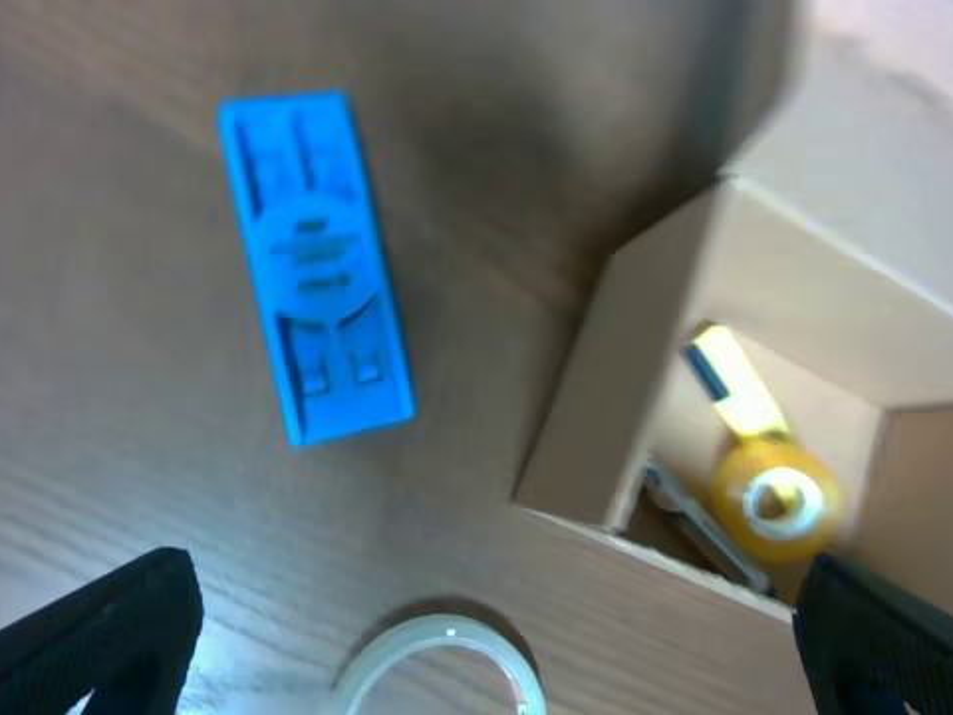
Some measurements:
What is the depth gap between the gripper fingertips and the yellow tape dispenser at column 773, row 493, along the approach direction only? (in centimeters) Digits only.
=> 17.3
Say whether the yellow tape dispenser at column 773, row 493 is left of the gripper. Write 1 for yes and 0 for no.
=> 0
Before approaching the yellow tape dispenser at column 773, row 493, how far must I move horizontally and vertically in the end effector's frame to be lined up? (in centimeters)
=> right: 13.2 and down: 11.8
